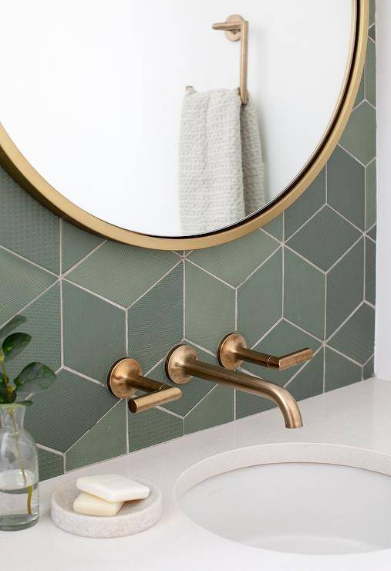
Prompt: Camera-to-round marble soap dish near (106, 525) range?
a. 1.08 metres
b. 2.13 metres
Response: a.

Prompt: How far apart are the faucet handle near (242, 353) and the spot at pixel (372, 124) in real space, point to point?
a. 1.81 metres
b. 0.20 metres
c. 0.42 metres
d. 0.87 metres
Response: c.

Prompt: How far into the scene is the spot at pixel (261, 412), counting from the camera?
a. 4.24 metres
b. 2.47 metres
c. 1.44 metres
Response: c.

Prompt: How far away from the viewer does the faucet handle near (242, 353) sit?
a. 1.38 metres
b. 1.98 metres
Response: a.

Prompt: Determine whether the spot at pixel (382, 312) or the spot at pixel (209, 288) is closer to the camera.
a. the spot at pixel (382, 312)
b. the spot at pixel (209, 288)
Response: b.

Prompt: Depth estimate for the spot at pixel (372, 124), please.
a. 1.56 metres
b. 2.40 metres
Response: a.

